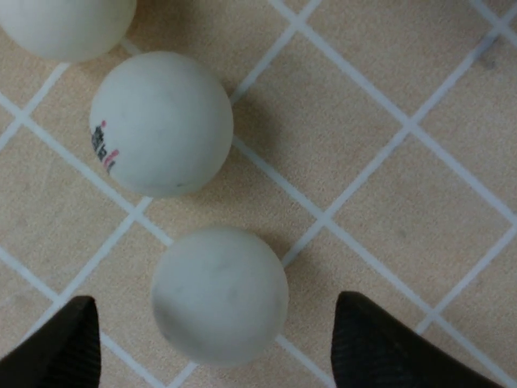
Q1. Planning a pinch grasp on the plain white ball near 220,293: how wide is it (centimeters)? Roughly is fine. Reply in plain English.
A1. To fit around the plain white ball near 220,293, the fingers should spread 4 centimetres.

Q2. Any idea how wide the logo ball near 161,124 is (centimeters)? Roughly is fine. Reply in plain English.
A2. The logo ball near 161,124 has a width of 4 centimetres.

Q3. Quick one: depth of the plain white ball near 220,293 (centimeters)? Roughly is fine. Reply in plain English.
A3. The image puts the plain white ball near 220,293 at a depth of 13 centimetres.

